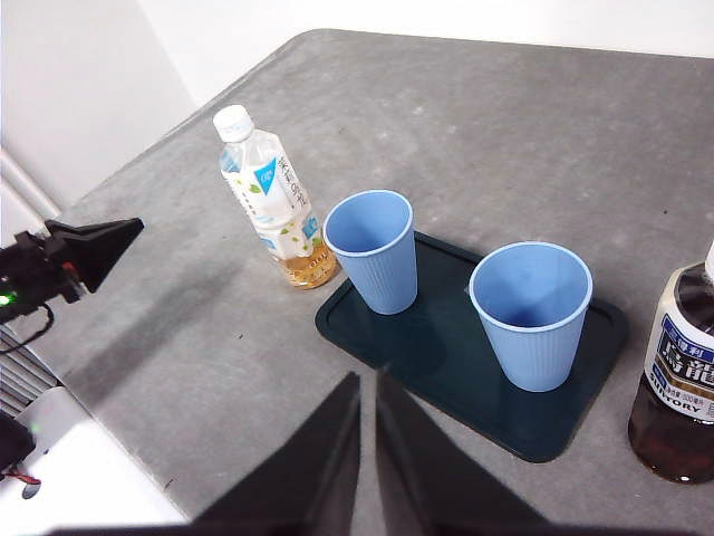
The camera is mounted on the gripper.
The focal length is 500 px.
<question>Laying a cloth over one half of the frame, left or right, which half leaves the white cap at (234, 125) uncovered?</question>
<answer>Right.</answer>
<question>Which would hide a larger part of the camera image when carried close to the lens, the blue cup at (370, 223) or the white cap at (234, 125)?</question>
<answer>The blue cup.</answer>
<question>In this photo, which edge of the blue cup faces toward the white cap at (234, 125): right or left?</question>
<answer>Left.</answer>
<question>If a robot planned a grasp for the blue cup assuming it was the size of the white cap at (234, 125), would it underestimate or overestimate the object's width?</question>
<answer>Underestimate.</answer>
